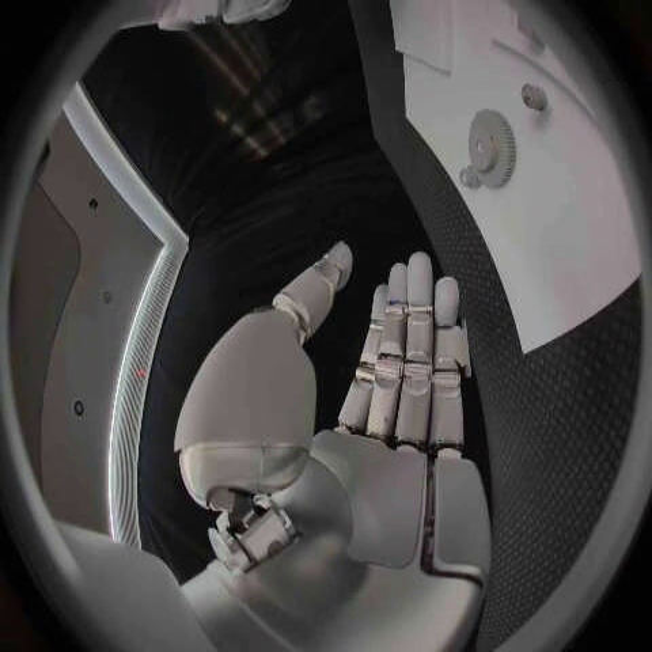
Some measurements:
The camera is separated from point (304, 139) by 1.06 m.
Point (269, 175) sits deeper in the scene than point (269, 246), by 0.18 m.
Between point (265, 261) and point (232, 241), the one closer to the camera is point (265, 261).
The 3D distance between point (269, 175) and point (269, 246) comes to 0.59 m.
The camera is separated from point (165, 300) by 1.34 m.
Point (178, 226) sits 1.40 m from the camera.
